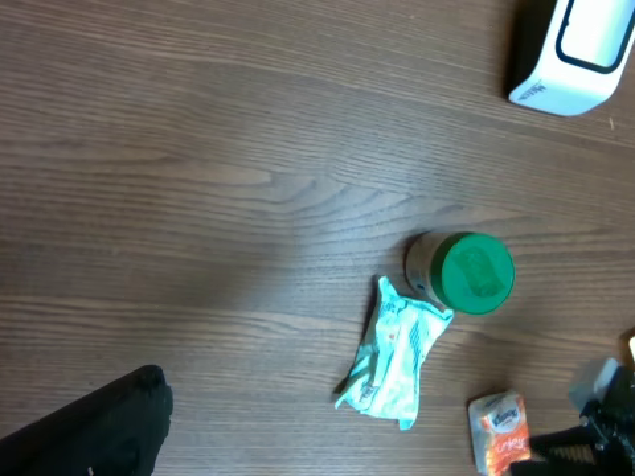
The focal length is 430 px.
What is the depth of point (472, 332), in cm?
43.4
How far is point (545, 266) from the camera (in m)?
0.456
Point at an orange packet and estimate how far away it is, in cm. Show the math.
Pixel: (498, 410)
Opposite edges: (473, 438), (528, 430)
Apparent size = sqrt((528 - 473)^2 + (438 - 430)^2) = 56 px
Real size ≈ 5.5 cm
Depth = focal length * real size / apparent size = 430 * 5.5 / 56 = 42.2 cm
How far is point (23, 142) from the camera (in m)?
0.324
